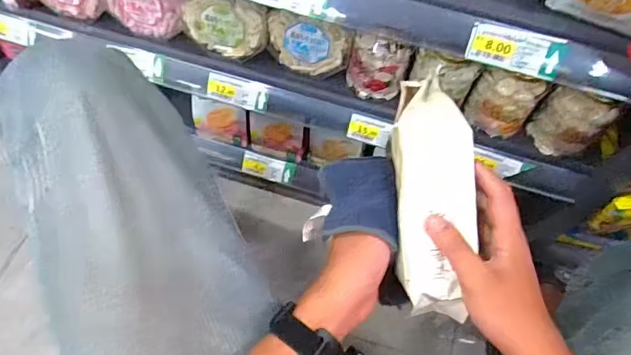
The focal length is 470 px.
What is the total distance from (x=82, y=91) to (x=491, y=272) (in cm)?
34.4

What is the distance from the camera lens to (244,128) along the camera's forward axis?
82.2 cm

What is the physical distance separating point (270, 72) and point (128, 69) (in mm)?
351

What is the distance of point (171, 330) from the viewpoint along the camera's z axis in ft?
1.184

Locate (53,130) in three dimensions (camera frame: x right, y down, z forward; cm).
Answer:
(-19.6, -3.5, 34.8)

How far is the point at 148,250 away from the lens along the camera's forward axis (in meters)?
0.357

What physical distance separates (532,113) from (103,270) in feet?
1.908

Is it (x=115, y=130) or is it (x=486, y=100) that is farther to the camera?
(x=486, y=100)

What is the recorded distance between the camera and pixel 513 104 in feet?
1.996

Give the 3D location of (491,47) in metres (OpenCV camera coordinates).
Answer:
(0.192, -0.142, 0.507)

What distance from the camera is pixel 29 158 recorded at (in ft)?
1.143

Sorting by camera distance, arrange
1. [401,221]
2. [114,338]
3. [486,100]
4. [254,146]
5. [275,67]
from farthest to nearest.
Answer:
[254,146]
[275,67]
[486,100]
[401,221]
[114,338]

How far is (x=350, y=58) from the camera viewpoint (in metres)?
0.653

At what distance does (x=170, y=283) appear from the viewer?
364mm

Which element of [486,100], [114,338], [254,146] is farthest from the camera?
[254,146]

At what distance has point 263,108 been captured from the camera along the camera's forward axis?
69.9 cm

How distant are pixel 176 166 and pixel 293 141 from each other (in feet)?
1.405

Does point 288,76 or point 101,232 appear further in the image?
point 288,76

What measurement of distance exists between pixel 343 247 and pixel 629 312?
295 millimetres

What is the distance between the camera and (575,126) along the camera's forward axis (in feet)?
2.040

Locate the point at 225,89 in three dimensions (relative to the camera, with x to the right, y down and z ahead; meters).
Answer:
(-0.133, -0.131, 0.689)

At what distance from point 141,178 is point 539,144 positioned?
54.4 cm

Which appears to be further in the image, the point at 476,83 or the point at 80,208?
the point at 476,83
